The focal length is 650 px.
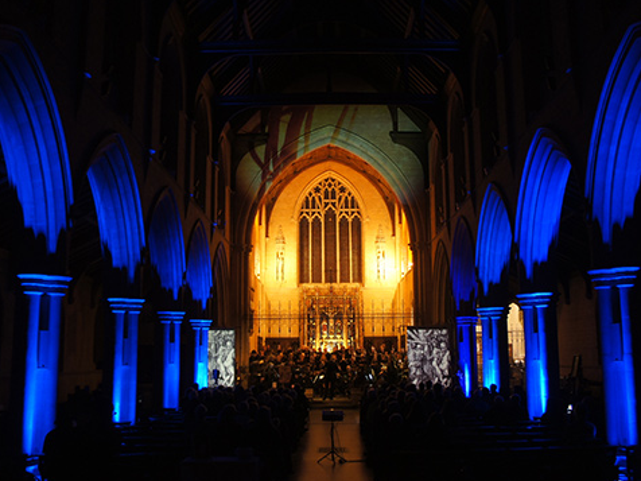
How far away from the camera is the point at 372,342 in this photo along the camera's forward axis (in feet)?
102

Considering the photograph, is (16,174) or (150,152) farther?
(150,152)

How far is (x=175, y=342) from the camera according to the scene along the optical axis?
15.9 m

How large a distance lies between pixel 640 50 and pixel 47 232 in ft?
24.9

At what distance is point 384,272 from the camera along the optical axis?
108ft

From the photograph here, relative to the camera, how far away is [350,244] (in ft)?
109

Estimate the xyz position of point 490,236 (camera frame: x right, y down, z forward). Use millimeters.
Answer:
(3923, -93, 14866)

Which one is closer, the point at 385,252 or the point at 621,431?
the point at 621,431

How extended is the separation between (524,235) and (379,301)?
2089cm

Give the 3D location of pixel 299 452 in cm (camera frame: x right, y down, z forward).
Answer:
(-39, 395, 1211)

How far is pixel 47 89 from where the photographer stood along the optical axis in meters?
7.98

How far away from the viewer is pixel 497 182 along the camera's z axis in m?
13.3

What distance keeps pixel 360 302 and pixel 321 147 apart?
8033mm

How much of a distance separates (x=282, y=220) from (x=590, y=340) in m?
18.1

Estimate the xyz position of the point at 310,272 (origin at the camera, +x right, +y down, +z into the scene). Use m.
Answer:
(-0.51, 1.65, 33.11)

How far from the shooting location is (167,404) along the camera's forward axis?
1600cm

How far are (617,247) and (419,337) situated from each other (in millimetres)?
8889

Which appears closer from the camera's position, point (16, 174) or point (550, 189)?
point (16, 174)

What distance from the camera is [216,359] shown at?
1866cm

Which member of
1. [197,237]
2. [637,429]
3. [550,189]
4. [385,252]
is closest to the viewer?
[637,429]

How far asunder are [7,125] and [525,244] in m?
8.65

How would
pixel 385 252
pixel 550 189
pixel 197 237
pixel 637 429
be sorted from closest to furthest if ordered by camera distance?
1. pixel 637 429
2. pixel 550 189
3. pixel 197 237
4. pixel 385 252

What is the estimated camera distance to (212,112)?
62.2 feet
